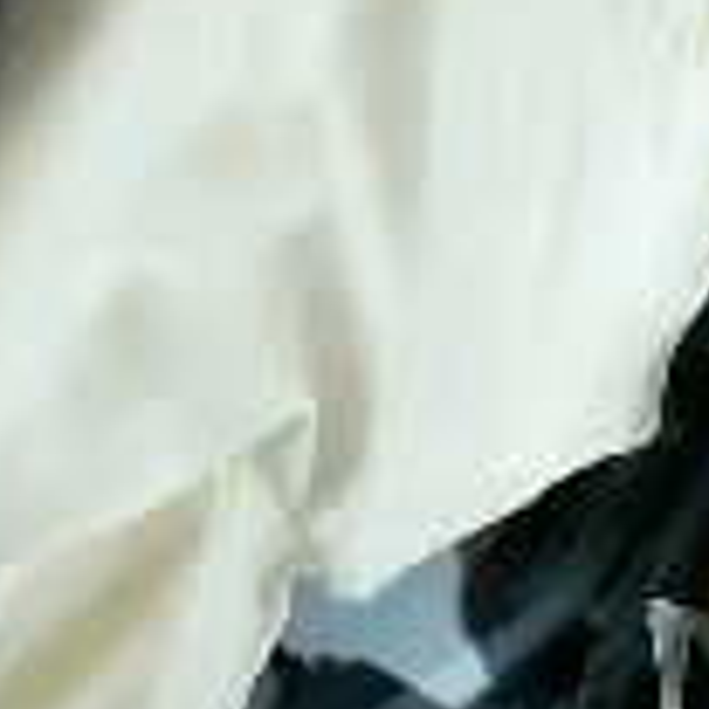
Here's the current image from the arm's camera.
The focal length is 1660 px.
The range from the camera to the spot at (223, 203) is 29.2cm.
The z-distance from the camera to the spot at (437, 299) is 41.5cm.
The depth of the spot at (147, 230) is 27.0cm.
